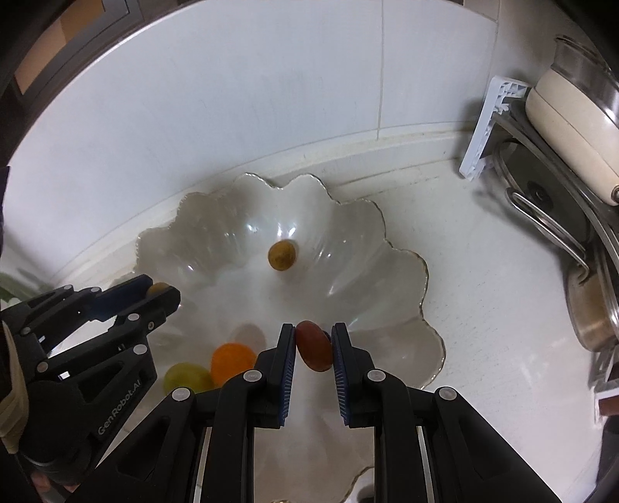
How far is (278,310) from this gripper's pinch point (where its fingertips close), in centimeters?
9.4

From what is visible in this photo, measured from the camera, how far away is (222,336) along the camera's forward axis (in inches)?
8.28

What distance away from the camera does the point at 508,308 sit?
196 millimetres

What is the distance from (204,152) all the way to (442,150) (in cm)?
31.6

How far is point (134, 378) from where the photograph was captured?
6.8cm

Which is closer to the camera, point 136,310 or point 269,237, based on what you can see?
point 136,310

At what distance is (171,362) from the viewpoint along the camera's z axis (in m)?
0.194

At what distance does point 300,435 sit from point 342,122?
0.310 m

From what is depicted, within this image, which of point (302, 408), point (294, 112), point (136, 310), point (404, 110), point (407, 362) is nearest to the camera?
point (136, 310)

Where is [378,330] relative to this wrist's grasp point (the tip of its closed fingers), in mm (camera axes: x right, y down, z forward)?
(50, 13, 46)

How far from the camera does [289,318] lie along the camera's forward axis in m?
0.212

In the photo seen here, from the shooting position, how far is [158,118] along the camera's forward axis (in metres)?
0.150

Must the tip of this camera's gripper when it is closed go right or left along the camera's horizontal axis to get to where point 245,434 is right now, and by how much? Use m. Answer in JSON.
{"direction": "left", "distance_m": 0.018}

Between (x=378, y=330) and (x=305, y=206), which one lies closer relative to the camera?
(x=378, y=330)

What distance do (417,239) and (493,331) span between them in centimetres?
13.4

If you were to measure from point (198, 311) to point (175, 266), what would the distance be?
5.2 centimetres

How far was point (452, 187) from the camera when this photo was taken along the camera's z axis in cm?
27.8

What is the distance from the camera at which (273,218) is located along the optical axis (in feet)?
0.734

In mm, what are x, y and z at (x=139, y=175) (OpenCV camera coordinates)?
(-183, -96, 189)

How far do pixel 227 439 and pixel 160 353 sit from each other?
8.00 inches

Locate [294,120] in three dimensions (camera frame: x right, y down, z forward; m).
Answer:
(-0.019, -0.148, 0.210)

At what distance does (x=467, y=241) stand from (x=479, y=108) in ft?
0.720

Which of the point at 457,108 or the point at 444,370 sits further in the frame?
the point at 457,108

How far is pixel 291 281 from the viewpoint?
22.7 centimetres

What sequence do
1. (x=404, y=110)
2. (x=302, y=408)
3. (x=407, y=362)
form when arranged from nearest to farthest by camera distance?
(x=407, y=362) < (x=302, y=408) < (x=404, y=110)

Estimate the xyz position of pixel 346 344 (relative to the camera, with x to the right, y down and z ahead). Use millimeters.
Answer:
(14, 33, 96)

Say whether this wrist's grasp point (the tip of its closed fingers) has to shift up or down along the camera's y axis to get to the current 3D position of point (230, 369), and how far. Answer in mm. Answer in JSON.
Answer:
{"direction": "down", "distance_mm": 39}
